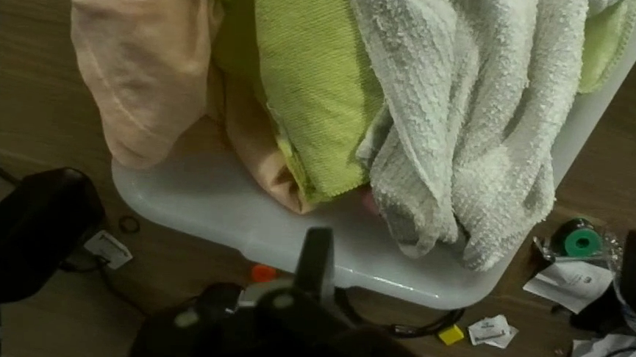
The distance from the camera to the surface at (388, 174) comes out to 30 cm.
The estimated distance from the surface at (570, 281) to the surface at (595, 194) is 14 cm.
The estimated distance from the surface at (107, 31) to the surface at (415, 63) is 17 cm.
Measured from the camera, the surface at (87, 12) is 30 cm away.
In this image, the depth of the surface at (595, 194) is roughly 71 cm.
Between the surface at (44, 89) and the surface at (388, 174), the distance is 64 cm.
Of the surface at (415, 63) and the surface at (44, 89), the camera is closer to the surface at (415, 63).
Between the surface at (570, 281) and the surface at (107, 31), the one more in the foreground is the surface at (107, 31).
